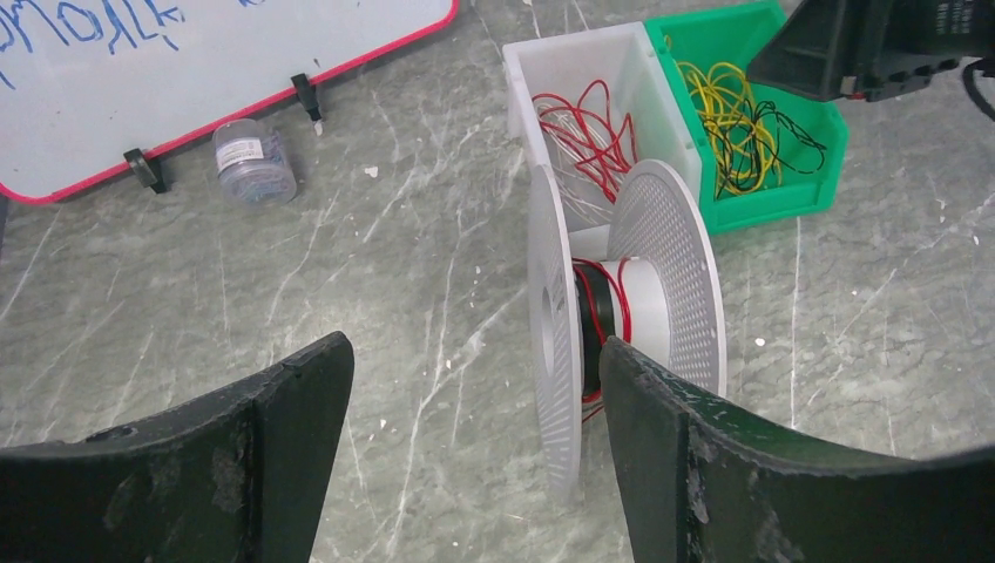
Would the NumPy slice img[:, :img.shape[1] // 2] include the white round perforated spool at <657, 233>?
no

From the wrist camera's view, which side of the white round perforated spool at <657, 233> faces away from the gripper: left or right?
right

